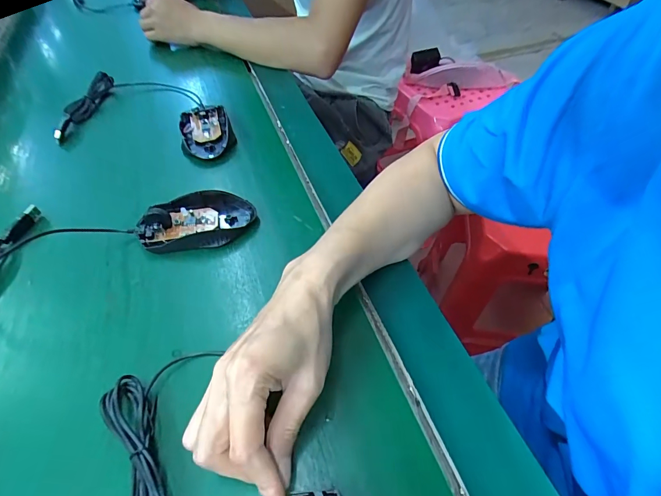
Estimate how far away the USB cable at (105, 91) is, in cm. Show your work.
Opposite edges: (53, 136), (200, 98)
True span ≈ 22.2 cm
Span in pixels = √((200 − 53)² + (136 − 98)²) = 152 px
Focal length ≈ 370 px
Distance from the camera = focal length × true span ÷ span in pixels = 370 × 22.2 ÷ 152 = 54.0 cm
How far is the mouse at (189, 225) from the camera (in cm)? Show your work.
Opposite edges: (134, 229), (257, 215)
True span ≈ 12.4 cm
Span in pixels = √((257 − 134)² + (229 − 215)²) = 124 px
Distance from the camera = focal length × true span ÷ span in pixels = 370 × 12.4 ÷ 124 = 37.0 cm
